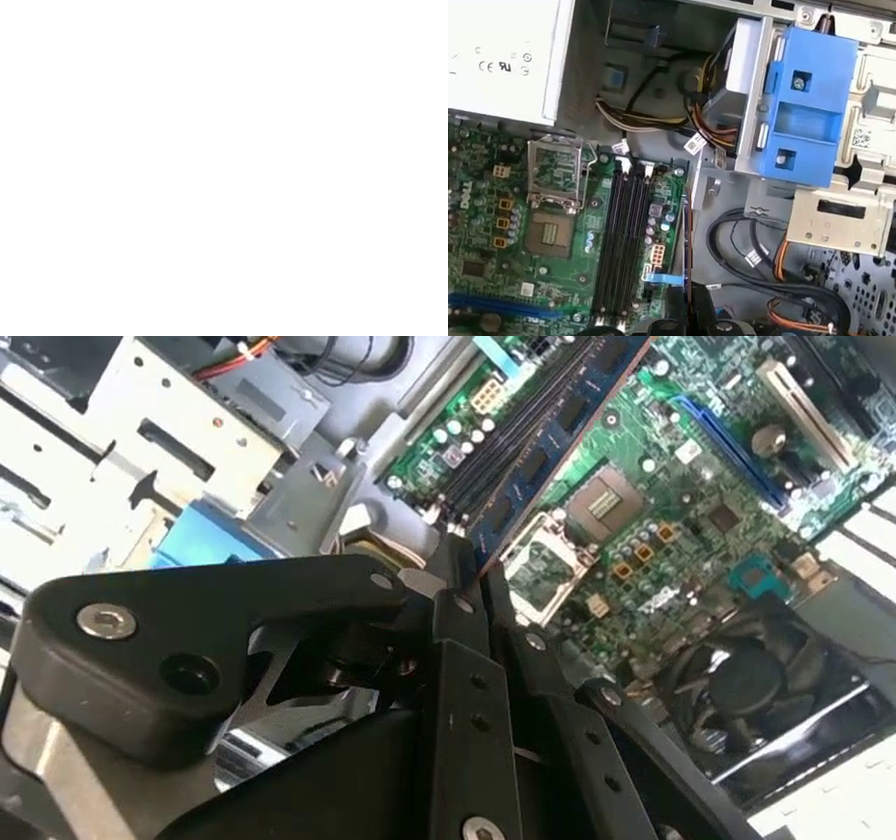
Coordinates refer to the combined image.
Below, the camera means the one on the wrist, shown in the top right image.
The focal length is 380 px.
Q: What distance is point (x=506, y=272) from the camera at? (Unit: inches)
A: 14.0
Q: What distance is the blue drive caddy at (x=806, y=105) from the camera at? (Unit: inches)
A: 8.3
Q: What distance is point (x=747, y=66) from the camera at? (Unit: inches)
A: 8.7
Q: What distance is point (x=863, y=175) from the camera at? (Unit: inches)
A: 8.6
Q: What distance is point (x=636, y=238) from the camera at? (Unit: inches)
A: 14.0
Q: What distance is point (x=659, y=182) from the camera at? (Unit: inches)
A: 14.3
